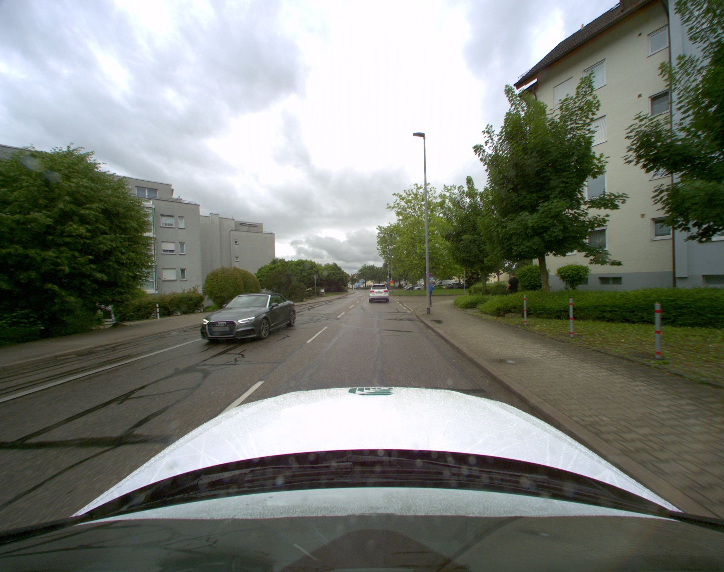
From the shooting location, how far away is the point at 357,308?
712 inches

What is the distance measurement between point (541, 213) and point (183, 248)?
1262 inches

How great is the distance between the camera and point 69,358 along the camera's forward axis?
7148 millimetres

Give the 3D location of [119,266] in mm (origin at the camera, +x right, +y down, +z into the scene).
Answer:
(-10385, -748, 11386)

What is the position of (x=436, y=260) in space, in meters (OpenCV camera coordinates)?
(10.71, -3.61, 41.65)

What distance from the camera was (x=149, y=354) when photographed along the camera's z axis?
6.65 m

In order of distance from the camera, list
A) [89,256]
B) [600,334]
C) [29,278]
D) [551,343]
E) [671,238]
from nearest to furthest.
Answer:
[551,343] → [600,334] → [29,278] → [89,256] → [671,238]

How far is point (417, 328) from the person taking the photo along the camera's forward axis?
938 centimetres

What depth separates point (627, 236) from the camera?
1329 cm

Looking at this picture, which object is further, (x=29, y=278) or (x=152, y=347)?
(x=29, y=278)

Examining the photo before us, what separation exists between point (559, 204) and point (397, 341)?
6980 millimetres

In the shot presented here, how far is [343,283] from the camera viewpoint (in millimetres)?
60449

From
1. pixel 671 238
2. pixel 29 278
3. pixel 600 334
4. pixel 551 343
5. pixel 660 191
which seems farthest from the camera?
pixel 671 238

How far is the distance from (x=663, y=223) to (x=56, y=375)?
15219mm

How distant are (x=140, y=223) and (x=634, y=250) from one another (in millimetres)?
23157

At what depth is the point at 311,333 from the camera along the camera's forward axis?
894cm

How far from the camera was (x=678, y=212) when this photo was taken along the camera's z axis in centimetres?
715

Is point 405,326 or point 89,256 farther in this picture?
point 89,256

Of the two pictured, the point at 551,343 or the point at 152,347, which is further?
the point at 152,347

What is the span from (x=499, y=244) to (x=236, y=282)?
62.9 ft

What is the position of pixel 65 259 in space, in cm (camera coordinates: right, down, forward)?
(-1054, -85, 947)

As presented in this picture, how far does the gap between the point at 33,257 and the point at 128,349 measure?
18.6 ft

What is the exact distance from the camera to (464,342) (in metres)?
6.62
